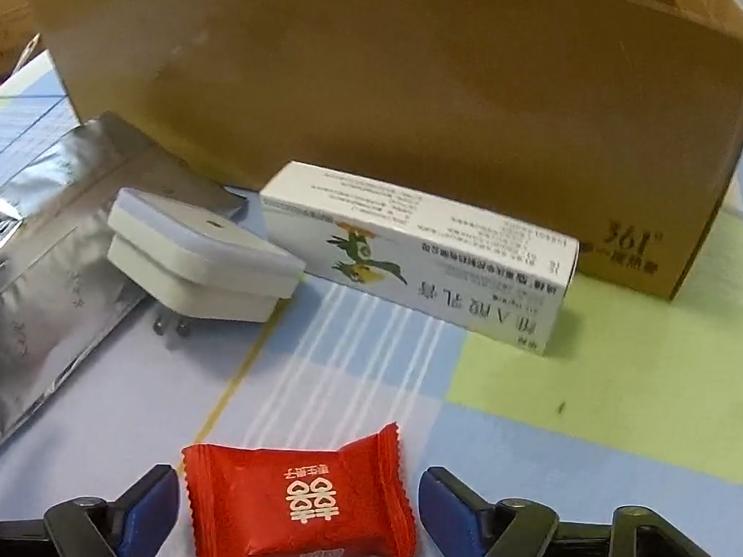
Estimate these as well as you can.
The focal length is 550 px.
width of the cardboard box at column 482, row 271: 1.8 inches
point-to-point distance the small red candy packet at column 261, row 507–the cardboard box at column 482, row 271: 4.4 inches
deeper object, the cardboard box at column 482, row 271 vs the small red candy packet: The cardboard box
